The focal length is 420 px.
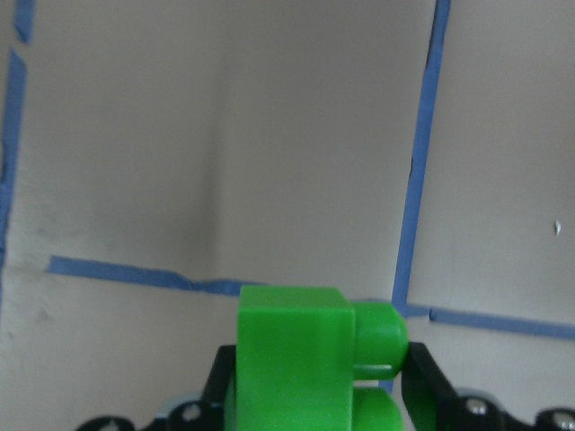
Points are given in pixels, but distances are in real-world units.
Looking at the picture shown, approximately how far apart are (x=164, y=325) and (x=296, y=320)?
144 millimetres

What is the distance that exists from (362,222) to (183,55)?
0.473 feet

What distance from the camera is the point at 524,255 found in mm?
272

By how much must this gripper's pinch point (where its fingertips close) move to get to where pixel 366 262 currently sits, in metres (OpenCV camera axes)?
(0.036, -0.028, 0.099)

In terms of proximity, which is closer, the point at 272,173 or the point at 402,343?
the point at 402,343

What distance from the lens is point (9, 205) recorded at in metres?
0.234

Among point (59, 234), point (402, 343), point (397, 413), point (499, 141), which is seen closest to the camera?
point (397, 413)

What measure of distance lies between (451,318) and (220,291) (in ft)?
0.485

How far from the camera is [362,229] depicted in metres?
0.258

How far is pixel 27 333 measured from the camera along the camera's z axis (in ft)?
0.786

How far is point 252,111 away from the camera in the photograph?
0.809ft

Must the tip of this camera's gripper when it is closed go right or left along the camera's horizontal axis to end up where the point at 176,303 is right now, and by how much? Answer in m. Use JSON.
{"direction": "left", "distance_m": 0.079}

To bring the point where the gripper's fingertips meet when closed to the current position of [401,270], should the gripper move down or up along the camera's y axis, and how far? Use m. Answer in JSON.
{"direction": "up", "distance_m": 0.023}

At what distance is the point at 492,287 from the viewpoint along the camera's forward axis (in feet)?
0.889

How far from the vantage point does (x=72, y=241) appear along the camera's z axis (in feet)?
0.785

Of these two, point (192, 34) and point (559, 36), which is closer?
point (192, 34)

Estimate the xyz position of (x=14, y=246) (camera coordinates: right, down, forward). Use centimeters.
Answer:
(-15.6, 1.8, 23.6)

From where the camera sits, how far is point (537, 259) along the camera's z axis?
0.273m

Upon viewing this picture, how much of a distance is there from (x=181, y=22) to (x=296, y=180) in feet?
0.367

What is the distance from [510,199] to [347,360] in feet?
0.625

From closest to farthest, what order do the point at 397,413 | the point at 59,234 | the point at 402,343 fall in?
1. the point at 397,413
2. the point at 402,343
3. the point at 59,234

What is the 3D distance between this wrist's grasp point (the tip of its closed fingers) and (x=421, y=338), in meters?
0.130

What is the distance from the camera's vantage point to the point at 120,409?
24.8 centimetres

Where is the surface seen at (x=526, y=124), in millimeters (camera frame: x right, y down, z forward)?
(152, -59, 267)

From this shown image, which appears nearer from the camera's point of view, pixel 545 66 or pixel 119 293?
pixel 119 293

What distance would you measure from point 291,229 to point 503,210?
13.8 centimetres

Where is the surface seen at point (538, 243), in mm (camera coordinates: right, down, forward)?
(163, 19, 273)
